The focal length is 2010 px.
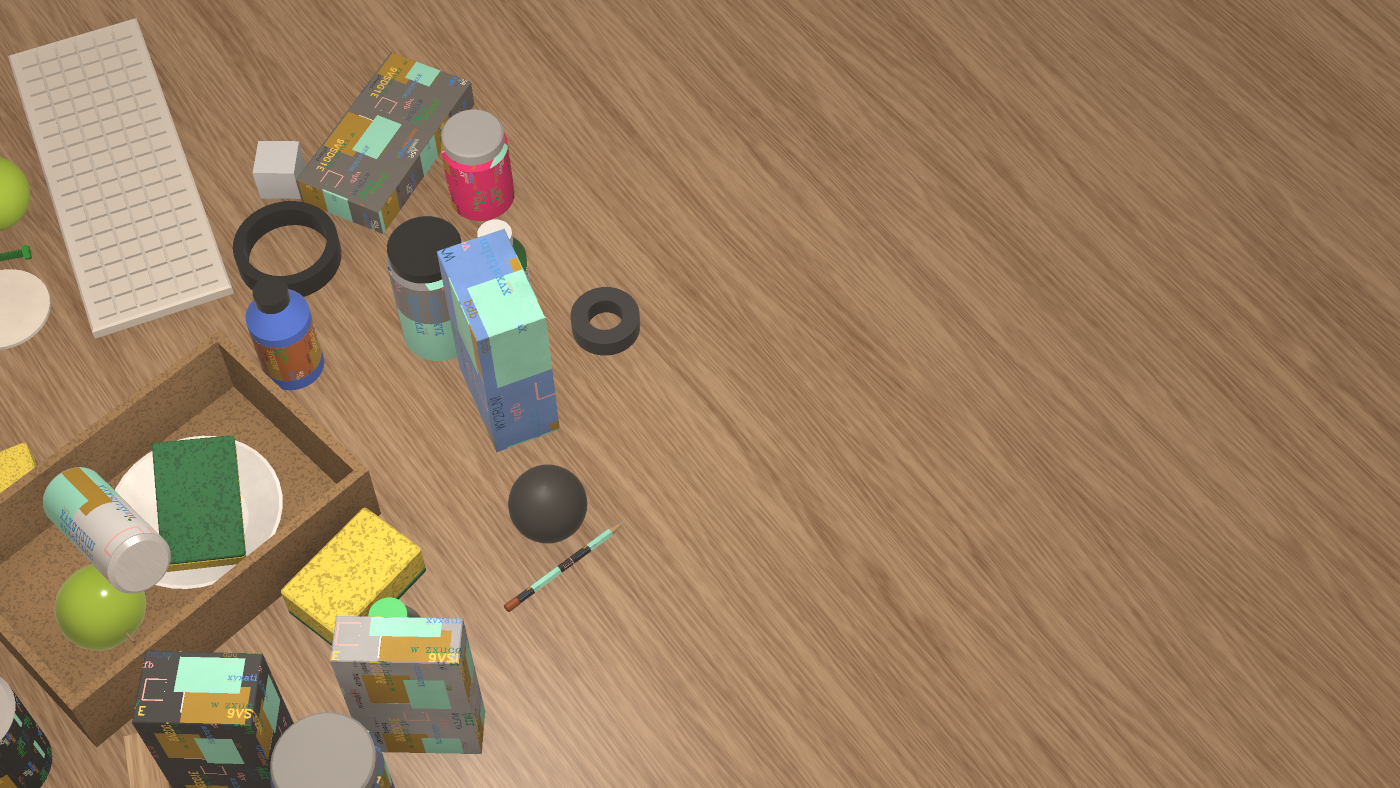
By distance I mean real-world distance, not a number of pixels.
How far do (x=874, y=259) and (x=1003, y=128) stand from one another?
0.672 feet

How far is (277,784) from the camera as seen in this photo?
1469 millimetres

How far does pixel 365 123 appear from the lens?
1.92 meters

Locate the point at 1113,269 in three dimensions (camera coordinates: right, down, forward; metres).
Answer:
(0.383, -0.115, 1.865)

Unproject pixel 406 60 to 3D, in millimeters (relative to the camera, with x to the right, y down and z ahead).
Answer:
(-286, -324, 1960)

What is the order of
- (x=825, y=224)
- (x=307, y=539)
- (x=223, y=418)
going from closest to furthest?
(x=307, y=539)
(x=223, y=418)
(x=825, y=224)

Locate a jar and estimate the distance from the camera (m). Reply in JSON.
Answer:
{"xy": [422, 285], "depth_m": 1.715}

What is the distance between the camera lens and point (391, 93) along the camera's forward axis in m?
1.94

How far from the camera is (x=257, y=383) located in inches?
67.90

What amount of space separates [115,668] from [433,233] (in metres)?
0.45

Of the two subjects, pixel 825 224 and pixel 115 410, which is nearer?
pixel 115 410

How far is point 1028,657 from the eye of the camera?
5.435 ft

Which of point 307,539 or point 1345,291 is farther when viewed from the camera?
point 1345,291

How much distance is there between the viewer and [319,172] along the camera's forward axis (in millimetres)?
1887

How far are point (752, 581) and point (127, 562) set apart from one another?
0.51 metres

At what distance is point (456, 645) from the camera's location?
147.5cm

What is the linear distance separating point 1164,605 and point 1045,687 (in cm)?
12.9

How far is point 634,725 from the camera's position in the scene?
64.04 inches
